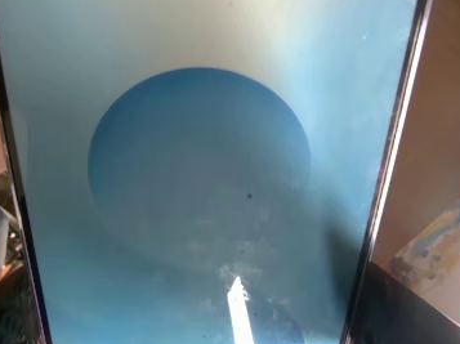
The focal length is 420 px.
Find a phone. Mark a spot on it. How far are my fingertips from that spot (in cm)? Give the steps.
Where the fingertips would meet: at (187, 285), depth ≈ 9.5 cm
Phone: at (204, 28), depth ≈ 6.9 cm
Ahead = object depth − fingertip depth = 6.9 − 9.5 = -2.6 cm
Right of the fingertips ≈ 0.3 cm
Down from the fingertips ≈ -5.2 cm
Distance = √(ahead² + right² + down²) = √((-2.6)² + 0.3² + (-5.2)²) = 5.8 cm
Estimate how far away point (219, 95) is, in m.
0.073
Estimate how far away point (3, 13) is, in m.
0.069
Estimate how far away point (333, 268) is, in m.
0.085
